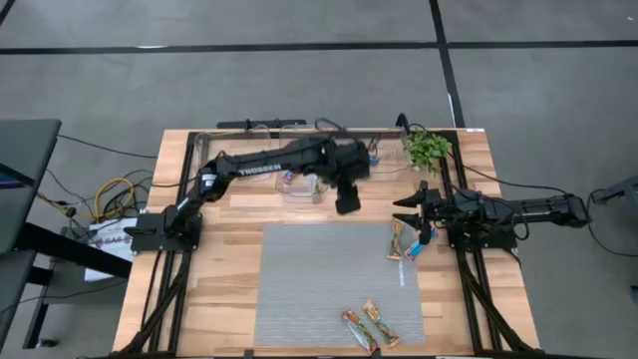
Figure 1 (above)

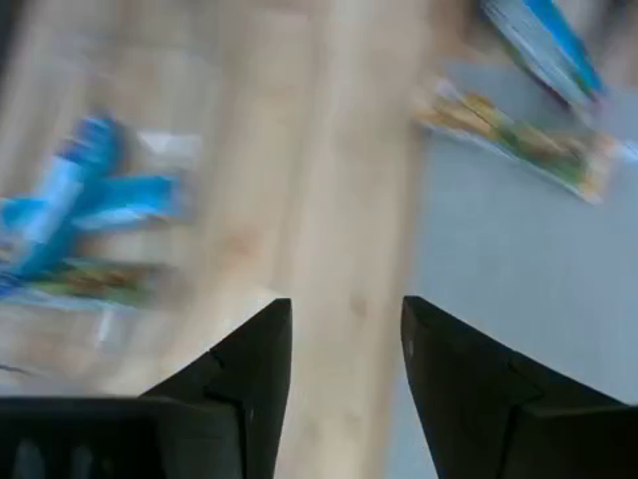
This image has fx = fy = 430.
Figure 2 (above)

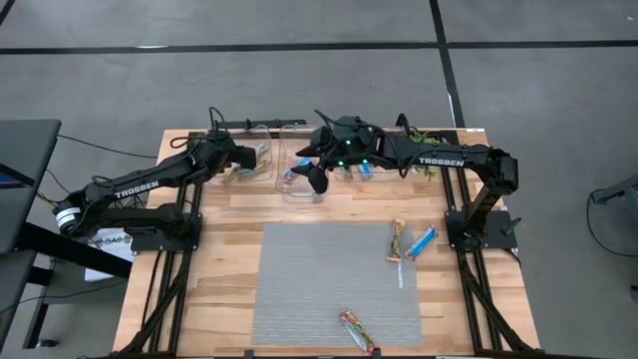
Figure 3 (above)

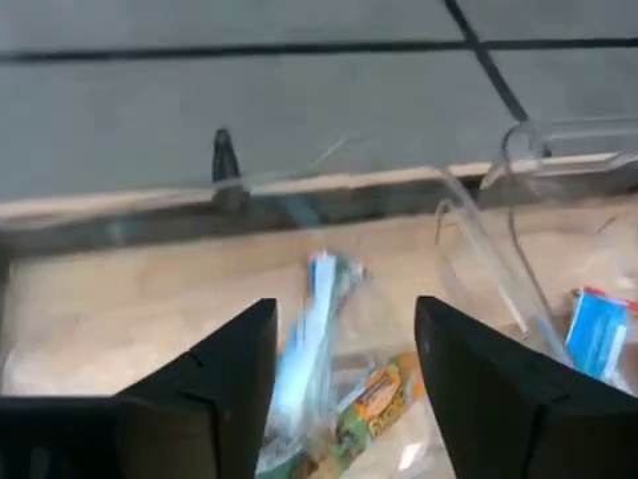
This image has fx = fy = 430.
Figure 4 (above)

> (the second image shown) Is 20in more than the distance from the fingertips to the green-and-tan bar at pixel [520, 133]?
yes
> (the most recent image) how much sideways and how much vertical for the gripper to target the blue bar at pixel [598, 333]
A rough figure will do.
Approximately 7in right and 4in down.
